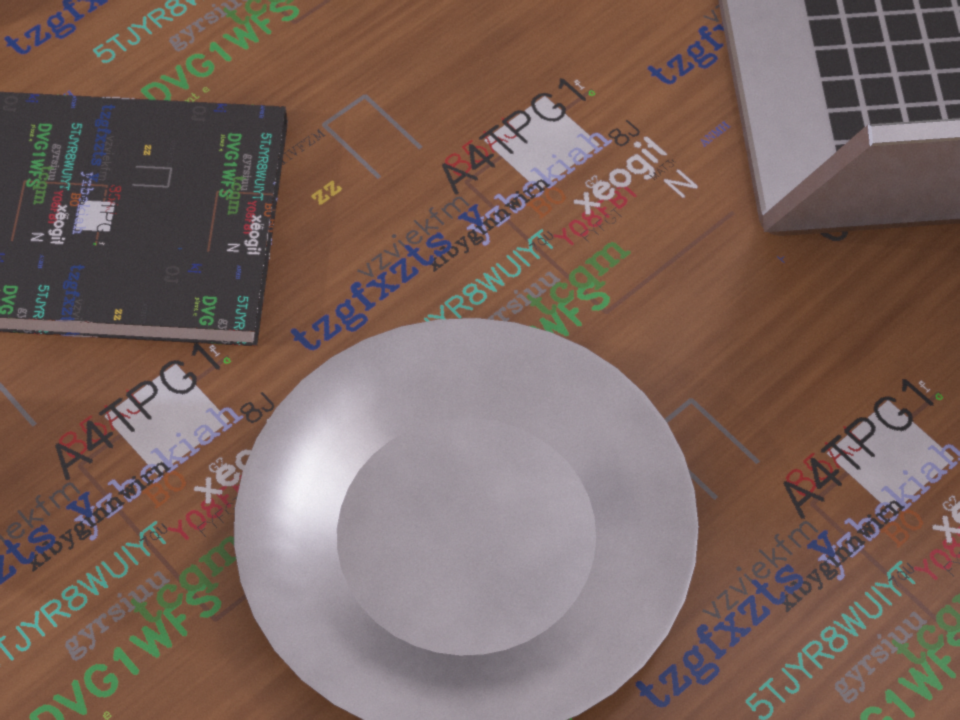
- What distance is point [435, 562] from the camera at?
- 83.7 centimetres
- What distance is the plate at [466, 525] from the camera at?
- 84.6 centimetres
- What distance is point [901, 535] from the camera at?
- 84.8 centimetres
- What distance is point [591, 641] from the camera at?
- 81.2 centimetres
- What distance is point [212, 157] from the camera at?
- 92.9 centimetres
